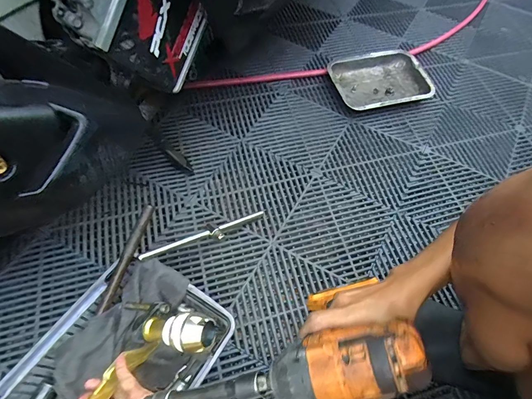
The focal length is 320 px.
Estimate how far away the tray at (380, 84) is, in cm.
85.9
